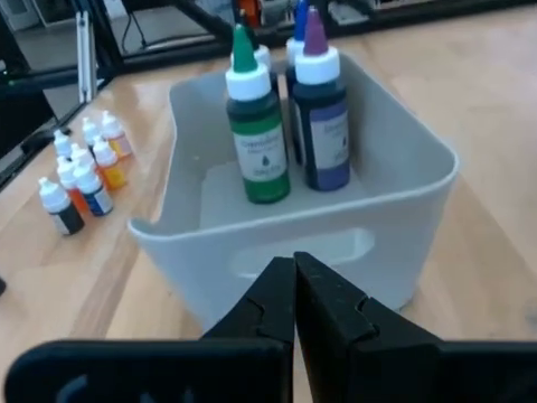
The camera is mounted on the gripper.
I want to know how far the purple-capped bottle at x=319, y=88 is from the green-capped bottle at x=252, y=104. (in centimeters)
4.3 cm
Wider than 2 cm? I mean the green-capped bottle at x=252, y=104. True or false?
true
Tell me the actual length of the green-capped bottle at x=252, y=104. (in centimeters)
11.6 cm
